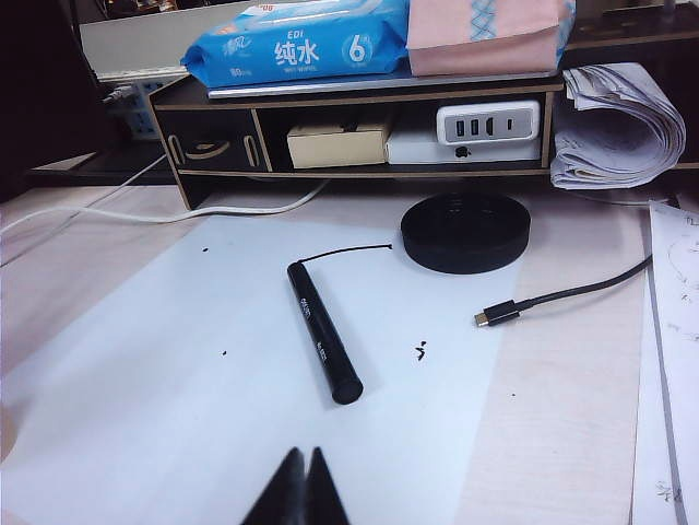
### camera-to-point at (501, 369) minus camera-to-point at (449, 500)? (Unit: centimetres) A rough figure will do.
6 cm.

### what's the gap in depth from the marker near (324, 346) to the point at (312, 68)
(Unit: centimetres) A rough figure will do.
11 cm.

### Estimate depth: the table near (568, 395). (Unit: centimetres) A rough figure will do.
26 cm.

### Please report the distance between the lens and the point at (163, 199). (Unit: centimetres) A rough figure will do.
56 cm.

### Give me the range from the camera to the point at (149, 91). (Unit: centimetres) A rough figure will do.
69 cm.

